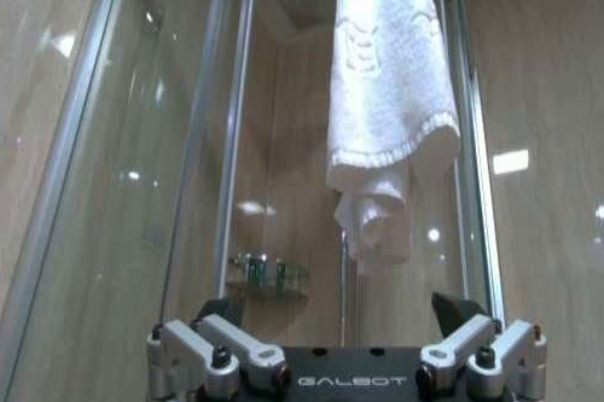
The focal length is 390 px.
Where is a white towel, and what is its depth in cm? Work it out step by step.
Position in the image: (394, 134)
Endpoints: (332, 67), (448, 71)
Apparent size = √((448 − 332)² + (71 − 67)²) = 116 px
True size ≈ 18.0 cm
Depth = focal length × true size / apparent size = 390 × 18.0 / 116 = 60.5 cm
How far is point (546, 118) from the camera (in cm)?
127.3
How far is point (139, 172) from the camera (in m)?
0.820
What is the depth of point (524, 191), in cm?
123.6
